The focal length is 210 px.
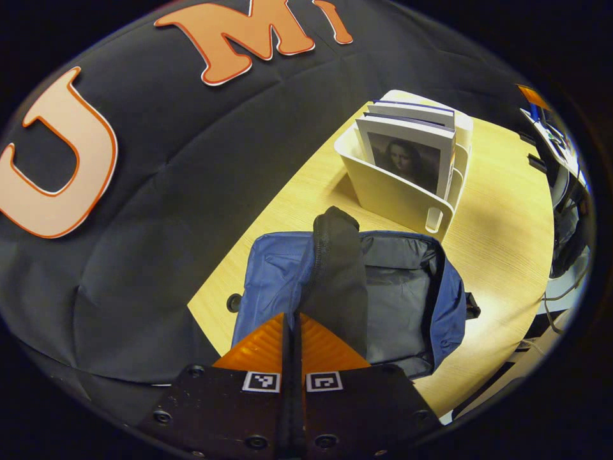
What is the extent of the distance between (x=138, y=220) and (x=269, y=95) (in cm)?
41.9

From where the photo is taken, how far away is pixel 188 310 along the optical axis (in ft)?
1.609

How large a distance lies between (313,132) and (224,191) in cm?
36.5

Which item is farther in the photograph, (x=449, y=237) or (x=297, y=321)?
(x=449, y=237)

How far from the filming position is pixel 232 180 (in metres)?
0.438

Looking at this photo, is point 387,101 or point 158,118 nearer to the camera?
point 158,118

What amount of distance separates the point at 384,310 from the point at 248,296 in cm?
24.3

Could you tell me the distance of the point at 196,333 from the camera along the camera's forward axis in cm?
47.8

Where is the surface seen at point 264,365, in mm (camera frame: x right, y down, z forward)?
(-17, 72, 74)

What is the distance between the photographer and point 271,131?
1.490 feet

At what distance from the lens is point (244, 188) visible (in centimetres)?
48.2

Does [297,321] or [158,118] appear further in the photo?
[158,118]

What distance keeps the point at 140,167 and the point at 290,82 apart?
1.388 feet

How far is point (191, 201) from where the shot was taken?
37.1 centimetres

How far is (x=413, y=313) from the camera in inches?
11.13

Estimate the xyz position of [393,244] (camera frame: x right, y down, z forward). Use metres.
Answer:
(0.154, 0.028, 0.335)

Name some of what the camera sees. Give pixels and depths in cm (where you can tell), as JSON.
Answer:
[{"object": "white bookshelf", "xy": [396, 195], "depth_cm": 33.1}, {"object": "blue schoolbag", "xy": [276, 271], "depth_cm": 36.6}, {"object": "wooden table", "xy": [506, 223]}]

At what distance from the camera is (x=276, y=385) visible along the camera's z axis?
2.20 inches
